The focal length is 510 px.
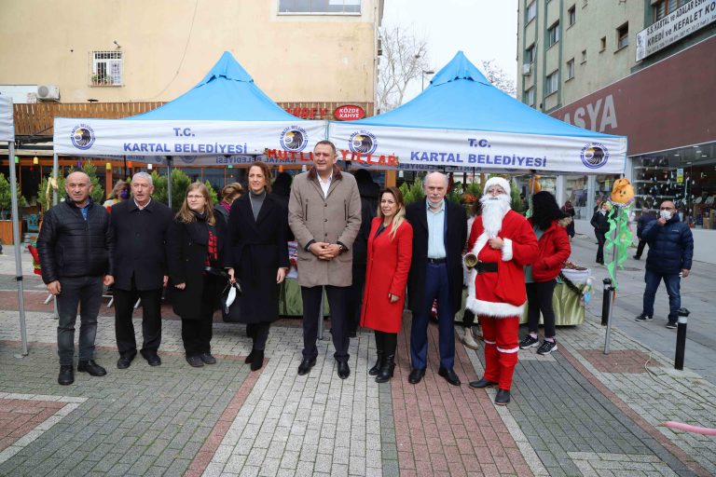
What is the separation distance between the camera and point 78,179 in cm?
440

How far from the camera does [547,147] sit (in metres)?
5.68

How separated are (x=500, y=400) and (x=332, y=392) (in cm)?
142

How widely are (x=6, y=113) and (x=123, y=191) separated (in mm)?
2706

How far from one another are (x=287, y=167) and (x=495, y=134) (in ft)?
29.3

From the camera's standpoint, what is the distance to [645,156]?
16859mm

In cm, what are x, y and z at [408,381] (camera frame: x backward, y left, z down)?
(-468, -47, 132)

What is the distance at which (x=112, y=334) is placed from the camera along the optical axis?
19.4 feet

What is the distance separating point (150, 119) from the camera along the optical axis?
604 centimetres

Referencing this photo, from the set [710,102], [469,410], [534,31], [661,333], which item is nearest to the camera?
[469,410]

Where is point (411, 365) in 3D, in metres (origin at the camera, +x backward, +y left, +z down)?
(-4.86, -0.51, 1.21)

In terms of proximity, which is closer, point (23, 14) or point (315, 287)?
point (315, 287)

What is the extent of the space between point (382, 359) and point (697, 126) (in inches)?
525

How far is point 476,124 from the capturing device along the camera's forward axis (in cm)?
610

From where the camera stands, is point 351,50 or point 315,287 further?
point 351,50

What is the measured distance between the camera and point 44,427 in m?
3.65

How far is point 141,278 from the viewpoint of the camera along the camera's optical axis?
15.4 feet

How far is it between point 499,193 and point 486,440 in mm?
1961

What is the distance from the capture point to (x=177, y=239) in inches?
188

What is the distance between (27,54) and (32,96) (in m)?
1.70

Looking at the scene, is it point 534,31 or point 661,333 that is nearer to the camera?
point 661,333

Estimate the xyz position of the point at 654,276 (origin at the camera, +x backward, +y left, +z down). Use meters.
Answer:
(-7.40, -4.31, 0.55)

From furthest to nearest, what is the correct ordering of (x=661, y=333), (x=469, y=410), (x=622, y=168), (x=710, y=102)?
(x=710, y=102) > (x=661, y=333) > (x=622, y=168) > (x=469, y=410)
